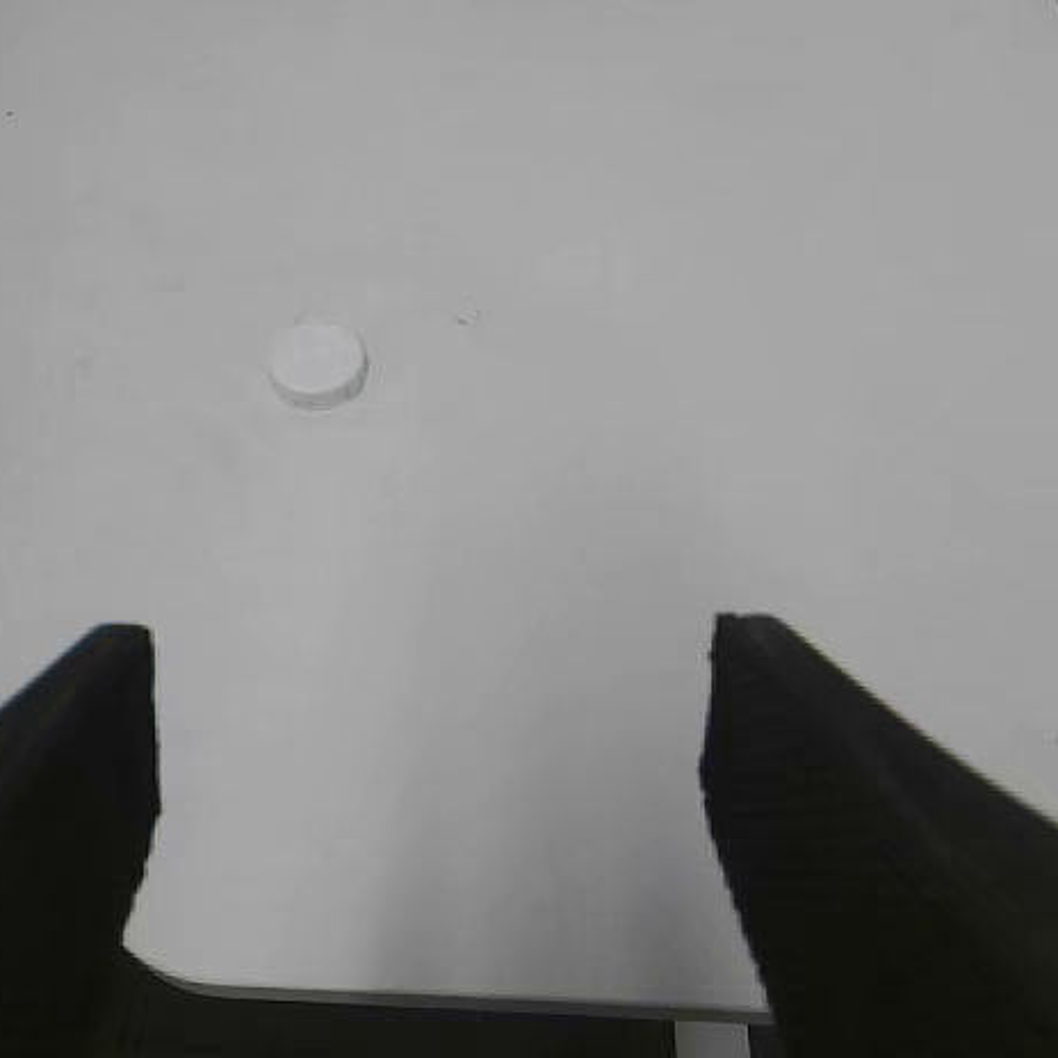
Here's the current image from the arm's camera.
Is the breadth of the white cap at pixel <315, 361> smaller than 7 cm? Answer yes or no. yes
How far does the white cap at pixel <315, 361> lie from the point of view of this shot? around 45.6 cm
